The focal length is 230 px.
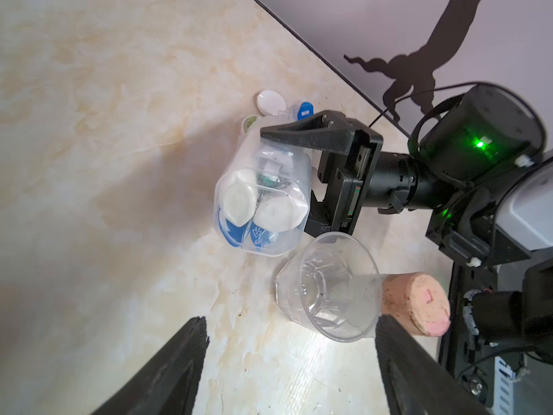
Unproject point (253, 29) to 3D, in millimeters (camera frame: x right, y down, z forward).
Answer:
(-40, -301, 412)

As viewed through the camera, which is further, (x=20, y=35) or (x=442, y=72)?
(x=442, y=72)

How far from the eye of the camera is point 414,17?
399 millimetres

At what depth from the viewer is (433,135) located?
0.203 meters

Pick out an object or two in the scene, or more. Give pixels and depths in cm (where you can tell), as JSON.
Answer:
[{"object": "small round white tub", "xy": [271, 102], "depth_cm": 36.4}, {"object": "toiletry kit", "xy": [240, 200], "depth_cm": 15.6}, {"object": "clear jar", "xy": [277, 248]}, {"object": "table", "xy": [62, 144], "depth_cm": 24.8}, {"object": "clear cup", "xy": [327, 287]}]

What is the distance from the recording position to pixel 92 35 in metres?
0.301

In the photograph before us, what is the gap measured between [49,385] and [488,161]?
14.92 inches

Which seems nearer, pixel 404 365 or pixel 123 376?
pixel 404 365

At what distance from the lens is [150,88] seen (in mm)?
304

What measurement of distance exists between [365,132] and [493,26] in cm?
38.4

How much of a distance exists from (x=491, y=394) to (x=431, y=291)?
0.240m

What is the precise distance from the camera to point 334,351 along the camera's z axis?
0.271m

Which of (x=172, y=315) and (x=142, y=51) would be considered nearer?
(x=172, y=315)

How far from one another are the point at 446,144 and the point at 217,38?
0.368 metres

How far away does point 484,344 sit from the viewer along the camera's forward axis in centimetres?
31.5

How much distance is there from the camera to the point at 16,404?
0.184 m

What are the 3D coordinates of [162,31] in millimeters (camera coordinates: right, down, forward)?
(-166, -242, 341)

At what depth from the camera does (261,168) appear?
16.8 centimetres
